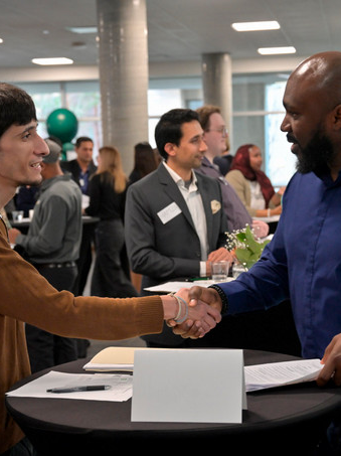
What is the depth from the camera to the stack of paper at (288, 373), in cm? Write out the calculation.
Edge pixels: (244, 378), (322, 367)
Physical size across the view ≈ 18.9 cm
Size in pixels = √((322 − 244)² + (378 − 367)²) = 79 px
Focal length ≈ 730 px
Depth = focal length × physical size / size in pixels = 730 × 18.9 / 79 = 174.6 cm
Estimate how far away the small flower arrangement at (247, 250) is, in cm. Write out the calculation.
Edge pixels: (227, 233), (259, 258)
Physical size across the view ≈ 20.2 cm
Size in pixels = √((259 − 227)² + (258 − 233)²) = 41 px
Depth = focal length × physical size / size in pixels = 730 × 20.2 / 41 = 359.7 cm
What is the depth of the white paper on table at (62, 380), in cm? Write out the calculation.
Edge pixels: (7, 392), (131, 397)
Physical size across the view ≈ 30.4 cm
Size in pixels = √((131 − 7)² + (397 − 392)²) = 124 px
Depth = focal length × physical size / size in pixels = 730 × 30.4 / 124 = 179.0 cm
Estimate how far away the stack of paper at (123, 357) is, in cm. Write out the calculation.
Edge pixels: (83, 368), (155, 348)
Physical size across the view ≈ 20.4 cm
Size in pixels = √((155 − 83)² + (368 − 348)²) = 75 px
Depth = focal length × physical size / size in pixels = 730 × 20.4 / 75 = 198.6 cm
